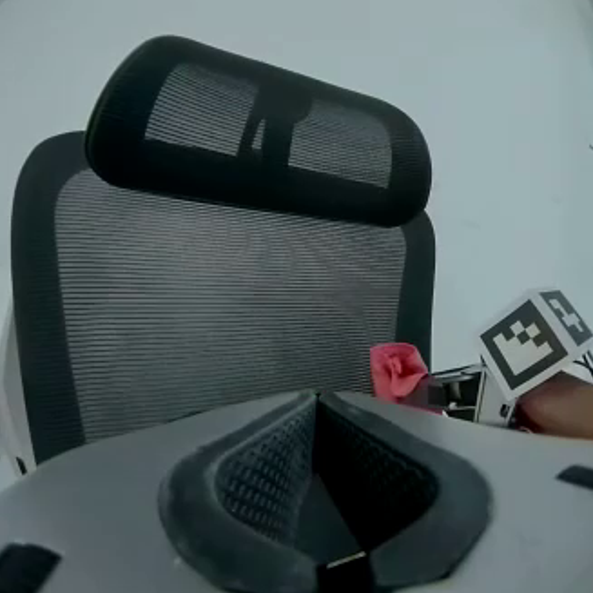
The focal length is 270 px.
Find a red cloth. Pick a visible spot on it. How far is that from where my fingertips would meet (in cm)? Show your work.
Where the fingertips would meet: at (333, 384), depth ≈ 11.0 cm
Red cloth: at (398, 367), depth ≈ 28.5 cm
Forward = object depth − fingertip depth = 28.5 − 11.0 = 17.5 cm
Right of the fingertips ≈ 8.4 cm
Down from the fingertips ≈ 6.7 cm
Distance = √(forward² + right² + down²) = √(17.5² + 8.4² + 6.7²) = 20.5 cm
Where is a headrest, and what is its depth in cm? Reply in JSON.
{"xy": [196, 122], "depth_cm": 23.3}
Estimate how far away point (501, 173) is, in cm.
68.1
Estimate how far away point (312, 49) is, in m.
0.581
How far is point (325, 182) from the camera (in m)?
0.304
